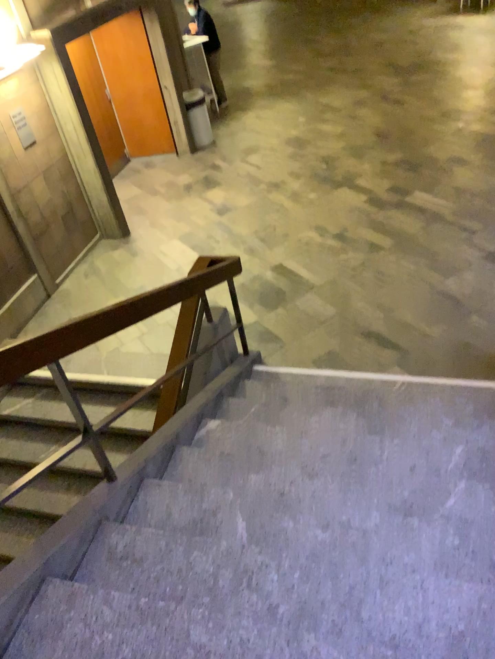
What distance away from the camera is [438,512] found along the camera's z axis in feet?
7.25

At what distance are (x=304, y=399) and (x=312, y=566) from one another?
153 cm

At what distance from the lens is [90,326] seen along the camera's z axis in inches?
88.7

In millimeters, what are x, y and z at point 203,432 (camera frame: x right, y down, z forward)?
(-238, 617, 3064)

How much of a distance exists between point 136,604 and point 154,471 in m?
0.90

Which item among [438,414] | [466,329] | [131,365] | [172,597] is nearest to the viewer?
[172,597]

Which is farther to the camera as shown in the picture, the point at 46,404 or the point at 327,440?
the point at 46,404

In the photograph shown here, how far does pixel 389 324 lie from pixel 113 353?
7.85 feet

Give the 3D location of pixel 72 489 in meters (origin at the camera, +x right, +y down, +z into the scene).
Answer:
(-1.35, 1.29, 4.24)

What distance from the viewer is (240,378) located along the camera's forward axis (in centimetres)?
382

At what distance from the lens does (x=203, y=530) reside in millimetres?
2221

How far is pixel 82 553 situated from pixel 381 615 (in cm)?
112

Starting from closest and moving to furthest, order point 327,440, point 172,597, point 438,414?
point 172,597
point 327,440
point 438,414

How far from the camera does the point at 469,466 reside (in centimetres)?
253

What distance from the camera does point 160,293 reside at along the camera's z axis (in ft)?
9.00

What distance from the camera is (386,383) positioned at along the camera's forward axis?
11.7 feet

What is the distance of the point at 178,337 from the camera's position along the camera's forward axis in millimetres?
3293

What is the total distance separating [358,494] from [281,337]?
2.21 metres

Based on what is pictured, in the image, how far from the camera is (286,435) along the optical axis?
2953 millimetres

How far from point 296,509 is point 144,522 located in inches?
25.1

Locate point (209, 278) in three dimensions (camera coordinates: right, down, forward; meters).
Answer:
(-0.22, -0.26, 3.19)

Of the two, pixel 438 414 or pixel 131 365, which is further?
pixel 131 365
